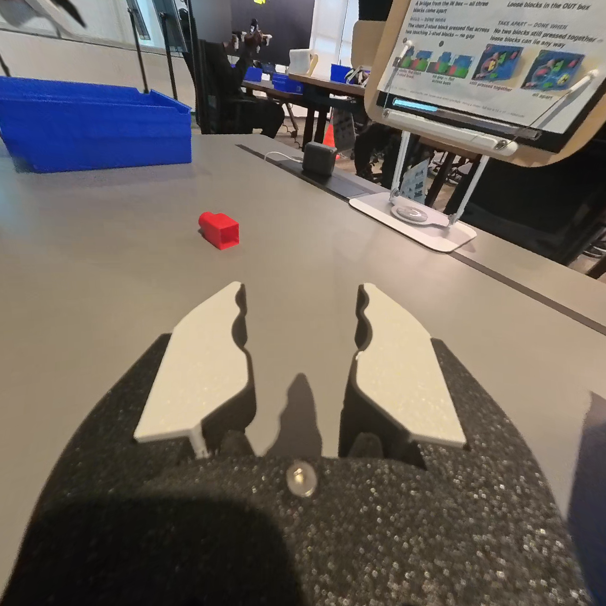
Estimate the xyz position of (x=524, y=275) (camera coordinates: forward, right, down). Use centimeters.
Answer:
(41.1, 35.8, -4.5)

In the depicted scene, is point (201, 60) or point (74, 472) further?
point (201, 60)

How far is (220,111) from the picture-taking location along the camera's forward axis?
2.109 metres

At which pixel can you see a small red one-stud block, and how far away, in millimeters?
[219, 230], 322 millimeters

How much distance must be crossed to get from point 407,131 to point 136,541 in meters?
0.549

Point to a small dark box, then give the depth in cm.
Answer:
(318, 158), 62.0 cm

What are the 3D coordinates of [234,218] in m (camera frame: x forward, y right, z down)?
(0.414, -0.112, -0.137)

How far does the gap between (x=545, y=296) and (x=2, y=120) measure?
823 millimetres

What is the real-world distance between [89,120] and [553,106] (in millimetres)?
667

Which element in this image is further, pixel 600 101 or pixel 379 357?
pixel 600 101

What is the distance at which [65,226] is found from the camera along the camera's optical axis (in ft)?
1.085

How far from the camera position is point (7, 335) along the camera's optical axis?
209 mm

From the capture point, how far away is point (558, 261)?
0.985 m

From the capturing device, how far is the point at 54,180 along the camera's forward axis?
0.419 m

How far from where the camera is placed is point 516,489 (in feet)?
0.170

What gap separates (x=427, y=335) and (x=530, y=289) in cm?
41.6

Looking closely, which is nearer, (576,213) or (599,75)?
(599,75)

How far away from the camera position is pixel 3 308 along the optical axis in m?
0.228

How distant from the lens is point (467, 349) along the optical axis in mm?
273

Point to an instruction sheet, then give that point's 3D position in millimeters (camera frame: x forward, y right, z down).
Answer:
(485, 65), at (338, 243, -316)
